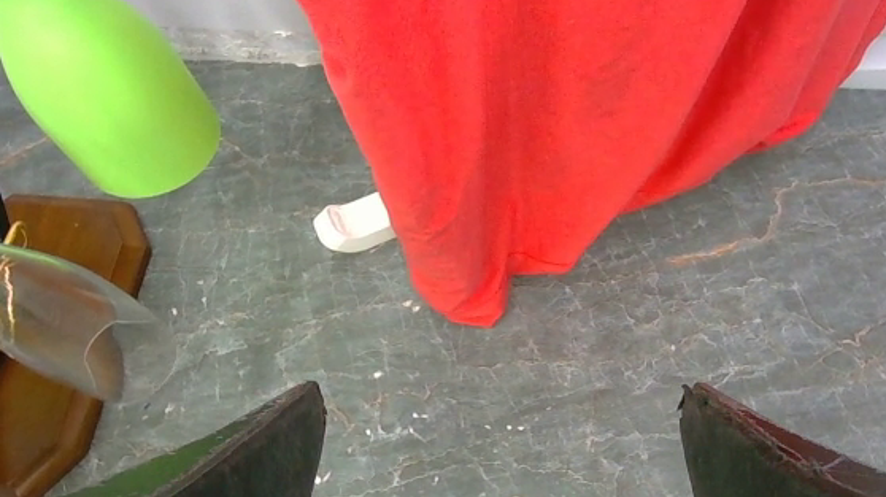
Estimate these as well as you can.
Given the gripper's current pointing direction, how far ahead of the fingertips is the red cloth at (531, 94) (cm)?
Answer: 18.3 centimeters
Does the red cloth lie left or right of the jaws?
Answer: right
